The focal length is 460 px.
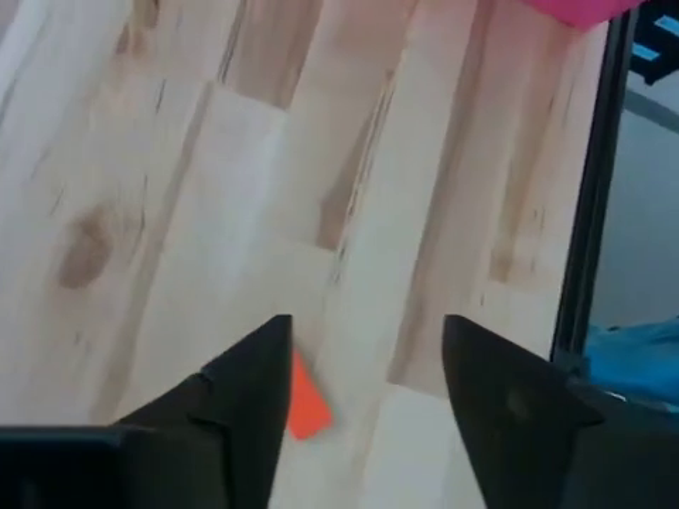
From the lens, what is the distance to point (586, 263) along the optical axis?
0.280 m

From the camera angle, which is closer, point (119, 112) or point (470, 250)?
point (119, 112)

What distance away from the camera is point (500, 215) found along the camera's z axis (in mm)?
268

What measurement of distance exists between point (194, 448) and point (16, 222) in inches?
8.00

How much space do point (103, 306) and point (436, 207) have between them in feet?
0.578

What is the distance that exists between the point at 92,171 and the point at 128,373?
9.5 centimetres

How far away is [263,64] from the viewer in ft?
0.788

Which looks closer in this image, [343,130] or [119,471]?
[119,471]

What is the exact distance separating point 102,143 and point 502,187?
21.5 cm

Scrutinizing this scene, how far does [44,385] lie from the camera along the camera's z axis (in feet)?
0.639

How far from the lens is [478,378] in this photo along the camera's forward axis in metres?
0.087

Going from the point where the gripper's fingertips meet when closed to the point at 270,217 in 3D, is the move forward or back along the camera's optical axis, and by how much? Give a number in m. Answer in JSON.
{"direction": "forward", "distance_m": 0.122}

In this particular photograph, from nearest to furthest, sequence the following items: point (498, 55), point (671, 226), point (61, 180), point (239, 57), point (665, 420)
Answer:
1. point (665, 420)
2. point (61, 180)
3. point (239, 57)
4. point (498, 55)
5. point (671, 226)

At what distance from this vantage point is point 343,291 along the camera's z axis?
0.236 meters

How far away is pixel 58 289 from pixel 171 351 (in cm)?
5.7

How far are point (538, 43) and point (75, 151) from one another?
10.82 inches

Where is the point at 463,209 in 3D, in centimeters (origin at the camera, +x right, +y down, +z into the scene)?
(7.0, -2.5, 26.1)

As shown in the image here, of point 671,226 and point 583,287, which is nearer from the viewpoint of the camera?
point 583,287

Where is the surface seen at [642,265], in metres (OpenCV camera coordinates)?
(0.861, 0.030, 1.300)

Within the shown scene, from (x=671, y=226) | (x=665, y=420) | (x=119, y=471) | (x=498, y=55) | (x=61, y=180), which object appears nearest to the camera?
(x=119, y=471)

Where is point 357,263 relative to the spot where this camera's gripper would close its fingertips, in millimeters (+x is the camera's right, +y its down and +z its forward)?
(0, -15, 131)

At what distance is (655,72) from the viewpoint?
0.537m

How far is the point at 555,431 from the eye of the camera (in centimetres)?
6.5

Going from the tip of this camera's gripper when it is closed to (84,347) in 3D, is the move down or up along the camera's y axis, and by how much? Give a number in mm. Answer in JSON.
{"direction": "down", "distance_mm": 21}

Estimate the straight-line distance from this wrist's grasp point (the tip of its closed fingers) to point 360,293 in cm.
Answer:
12.9

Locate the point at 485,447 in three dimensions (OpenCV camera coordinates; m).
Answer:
(0.027, 0.036, 0.085)

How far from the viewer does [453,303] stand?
25.3 centimetres
